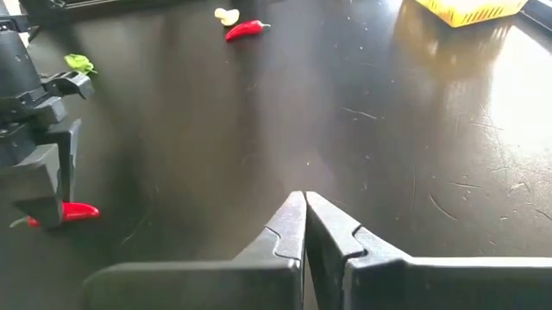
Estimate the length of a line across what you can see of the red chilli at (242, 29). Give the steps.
Actual size ≈ 6.1 cm
Edges: (226, 33), (267, 24)
Size in pixels = √((267 − 226)² + (33 − 24)²) = 42 px
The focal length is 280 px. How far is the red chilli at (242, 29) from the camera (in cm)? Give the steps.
Distance = focal length × actual size ÷ size in pixels = 280 × 6.1 ÷ 42 = 40.7 cm
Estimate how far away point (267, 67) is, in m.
0.344
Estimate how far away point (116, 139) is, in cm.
29.0
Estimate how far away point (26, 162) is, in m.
0.172
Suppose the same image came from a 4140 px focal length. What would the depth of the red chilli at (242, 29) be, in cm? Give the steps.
Distance = focal length × actual size ÷ size in pixels = 4140 × 6.1 ÷ 42 = 601.3 cm
